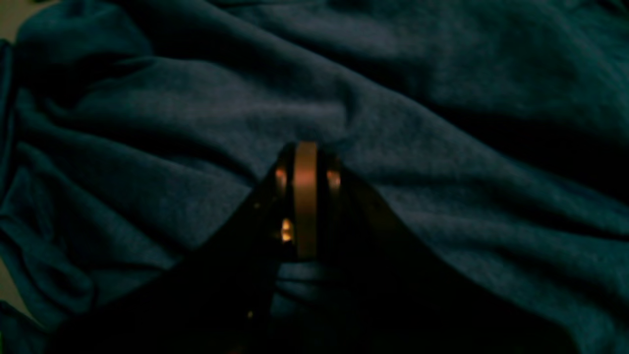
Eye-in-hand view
**What's the 3D distance the spot at (600, 198) to the spot at (143, 113), in millimetres? Return JSON.**
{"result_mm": 199}

**Let me check the distance from the spot at (353, 126) to the spot at (42, 285). Give it in millimetres. Return JSON.**
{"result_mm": 172}

**What's the distance to the spot at (600, 198) from the camera position, in millimetres? Return JSON.**
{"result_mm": 98}

**camera to the spot at (143, 113) distance pls
Give it in millimetres. Return JSON.**
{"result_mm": 134}

**Work out how far the spot at (350, 93) is from the camera's viewpoint. Give it in millimetres. Return JSON.**
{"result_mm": 118}

**What's the as-the-crow-flies distance from the spot at (134, 104) to the spot at (420, 80), in millimetres? Return JSON.**
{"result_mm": 139}

**distance camera the spot at (353, 126)
Give it in millimetres. Return JSON.**
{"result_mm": 116}

**Which is at less depth: the spot at (420, 80) or the spot at (134, 104)? Return JSON.**
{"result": "spot at (420, 80)"}

